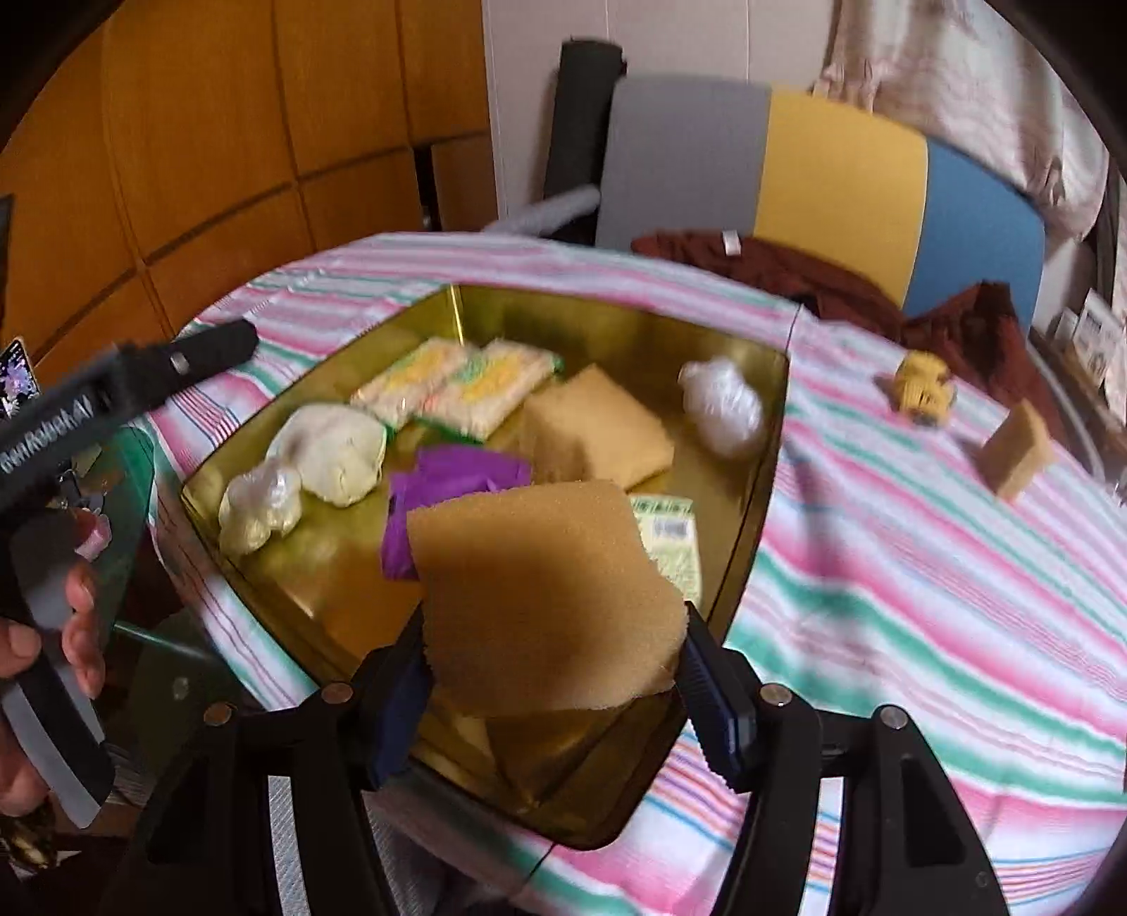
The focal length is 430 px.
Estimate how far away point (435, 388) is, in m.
0.278
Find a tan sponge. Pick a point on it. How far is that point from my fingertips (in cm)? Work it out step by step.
Where the fingertips would meet: at (557, 611), depth ≈ 12.9 cm
Tan sponge: at (543, 599), depth ≈ 9.9 cm
Ahead = object depth - fingertip depth = 9.9 - 12.9 = -3.0 cm
Right of the fingertips ≈ -0.3 cm
Down from the fingertips ≈ -1.1 cm
Total distance = √(ahead² + right² + down²) = √((-3.0)² + (-0.3)² + (-1.1)²) = 3.2 cm
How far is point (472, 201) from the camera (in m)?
1.134
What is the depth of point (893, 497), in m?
0.221
